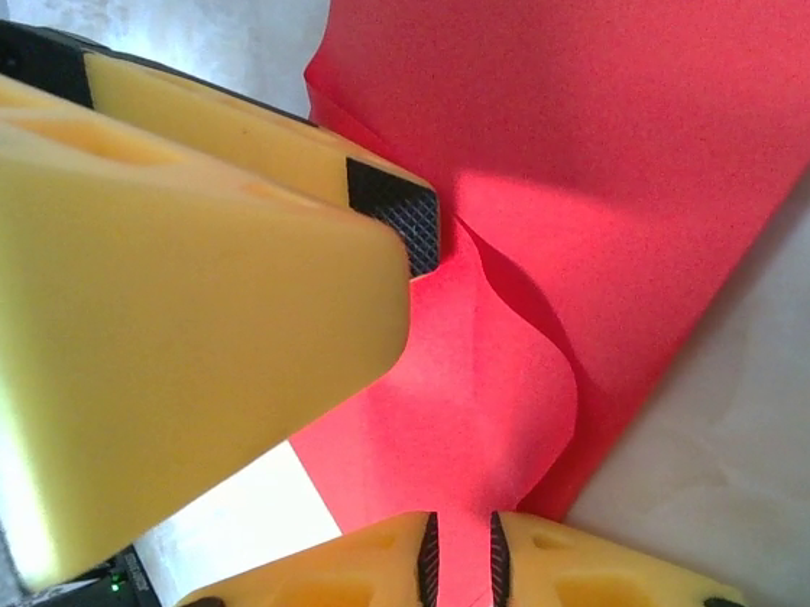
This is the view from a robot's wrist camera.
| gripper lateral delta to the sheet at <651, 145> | 22 mm to the right |
